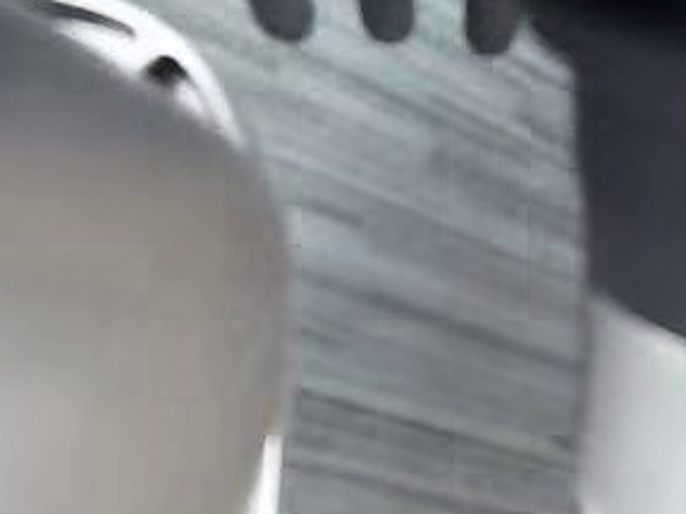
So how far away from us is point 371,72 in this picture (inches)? 26 inches.
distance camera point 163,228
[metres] 0.11 metres.
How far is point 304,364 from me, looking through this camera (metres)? 0.63 metres.
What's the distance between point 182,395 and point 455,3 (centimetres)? 65 centimetres.
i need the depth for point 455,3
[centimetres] 68 centimetres.
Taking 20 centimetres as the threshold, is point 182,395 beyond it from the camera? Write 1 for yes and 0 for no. 0
